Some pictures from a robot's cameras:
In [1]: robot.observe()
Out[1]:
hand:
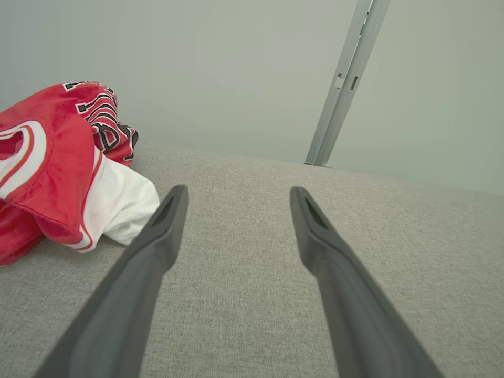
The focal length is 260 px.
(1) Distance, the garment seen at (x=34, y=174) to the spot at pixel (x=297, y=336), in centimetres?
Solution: 24.3 cm
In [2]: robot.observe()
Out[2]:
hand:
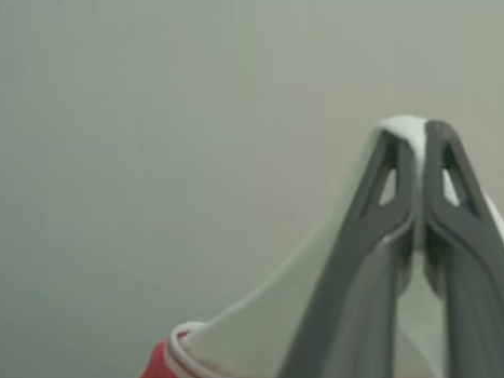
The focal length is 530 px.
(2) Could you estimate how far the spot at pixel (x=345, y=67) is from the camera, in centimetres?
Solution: 44.9 cm
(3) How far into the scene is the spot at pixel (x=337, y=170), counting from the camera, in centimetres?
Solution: 48.5 cm
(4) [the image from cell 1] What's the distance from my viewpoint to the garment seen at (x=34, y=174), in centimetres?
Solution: 18.4 cm
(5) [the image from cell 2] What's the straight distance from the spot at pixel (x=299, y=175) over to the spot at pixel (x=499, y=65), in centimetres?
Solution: 21.0 cm
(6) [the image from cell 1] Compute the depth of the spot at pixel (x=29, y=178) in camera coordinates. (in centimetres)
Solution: 17.9 cm
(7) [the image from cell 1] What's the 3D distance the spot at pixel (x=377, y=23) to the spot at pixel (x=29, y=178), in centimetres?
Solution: 75.0 cm
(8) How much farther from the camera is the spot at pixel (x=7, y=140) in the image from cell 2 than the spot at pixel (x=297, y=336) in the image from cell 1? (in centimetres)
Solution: 29.4 cm
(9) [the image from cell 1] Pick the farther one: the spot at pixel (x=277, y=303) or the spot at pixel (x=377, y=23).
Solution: the spot at pixel (x=377, y=23)
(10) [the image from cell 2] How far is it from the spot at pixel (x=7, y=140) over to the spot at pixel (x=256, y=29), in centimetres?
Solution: 22.6 cm
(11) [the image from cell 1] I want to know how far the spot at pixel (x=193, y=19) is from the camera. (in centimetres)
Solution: 57.4 cm
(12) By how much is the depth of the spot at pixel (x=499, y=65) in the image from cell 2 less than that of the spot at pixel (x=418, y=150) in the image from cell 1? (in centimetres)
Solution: 37.7 cm
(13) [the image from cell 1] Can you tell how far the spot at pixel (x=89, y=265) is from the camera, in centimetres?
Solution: 21.0 cm
